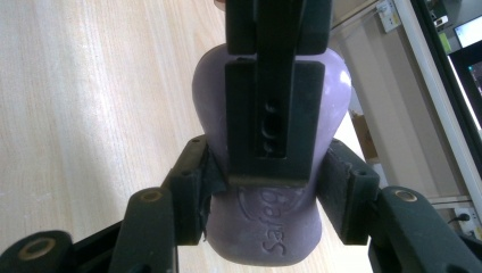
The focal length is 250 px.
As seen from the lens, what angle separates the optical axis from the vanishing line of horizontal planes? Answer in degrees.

42 degrees

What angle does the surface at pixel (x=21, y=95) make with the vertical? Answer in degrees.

90 degrees

